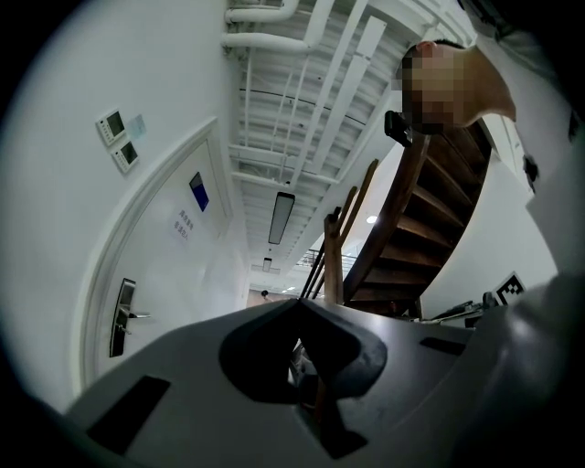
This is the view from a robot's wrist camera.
[request] What's the camera's distance to the spot at x=256, y=193?
[reply] 1.82 m
[request] Along the viewing direction, how far away is the spot at x=224, y=199?
[reply] 1.22 m
[request] Is it the spot at x=186, y=159 or the spot at x=366, y=263 that's farther from the camera?
[reply] The spot at x=366, y=263
[request] Could you check which is nearer to the camera, the spot at x=329, y=241 or the spot at x=296, y=134?
[reply] The spot at x=296, y=134
[request] Distance, the spot at x=366, y=263 to the spot at x=256, y=193?
[reply] 1.58 m
[request] Report the point-to-point distance between the spot at x=224, y=199 and the spot at x=296, y=134.
[reply] 0.92 m
[request] Estimate depth: the spot at x=221, y=225.
[reply] 1.32 m
[request] Determine the distance from the spot at x=329, y=241 to the spot at x=221, y=225.
[reply] 1.17 m
